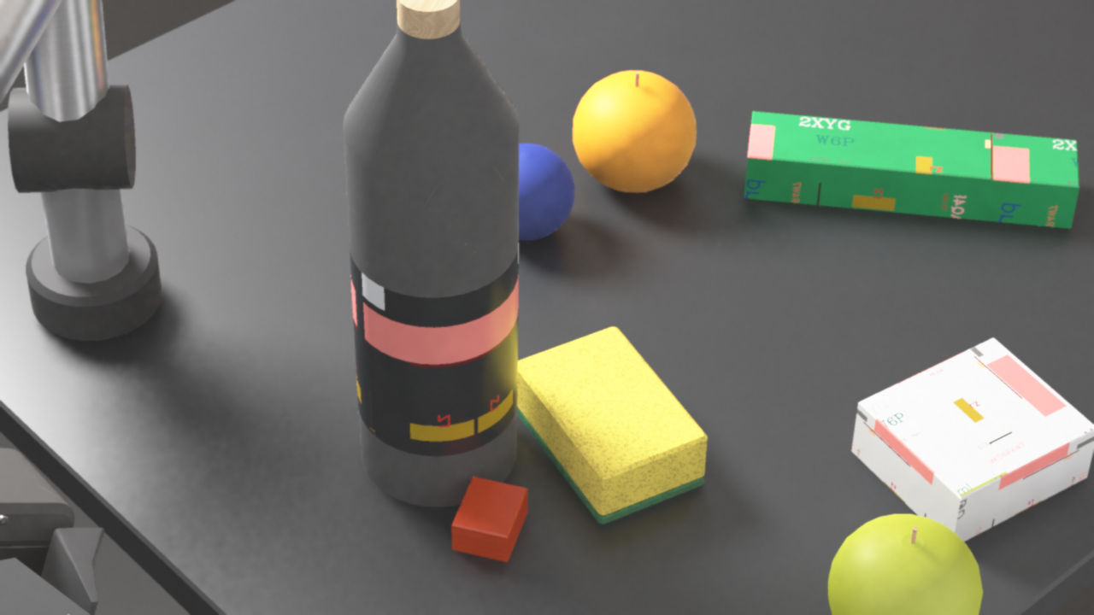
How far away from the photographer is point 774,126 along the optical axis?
1.530m

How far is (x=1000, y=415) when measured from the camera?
133.3 cm

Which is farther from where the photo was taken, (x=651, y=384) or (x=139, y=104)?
(x=139, y=104)

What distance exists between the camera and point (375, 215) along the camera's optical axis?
1202mm

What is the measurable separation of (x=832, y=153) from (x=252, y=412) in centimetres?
40.1

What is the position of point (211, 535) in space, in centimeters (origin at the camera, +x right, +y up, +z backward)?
(-18.2, -12.4, -131.3)

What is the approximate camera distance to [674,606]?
1.280 m

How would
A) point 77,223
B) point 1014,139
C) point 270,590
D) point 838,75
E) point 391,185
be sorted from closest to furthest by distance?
point 391,185
point 270,590
point 77,223
point 1014,139
point 838,75

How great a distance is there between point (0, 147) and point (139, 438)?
28.9 centimetres

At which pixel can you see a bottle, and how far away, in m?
(433,261), 1.210 m

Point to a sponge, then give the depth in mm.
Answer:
[610,424], 1325 mm

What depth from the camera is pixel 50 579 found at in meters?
1.119

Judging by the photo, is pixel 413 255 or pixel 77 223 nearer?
pixel 413 255

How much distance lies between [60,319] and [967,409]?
1.721 feet

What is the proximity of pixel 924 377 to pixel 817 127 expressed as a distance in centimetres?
23.6

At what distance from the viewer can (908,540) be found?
1219 mm

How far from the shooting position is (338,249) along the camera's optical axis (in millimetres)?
1489

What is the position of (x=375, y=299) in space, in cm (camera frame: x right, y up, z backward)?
(-8.8, 0.4, -124.2)

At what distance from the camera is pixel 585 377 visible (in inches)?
53.26
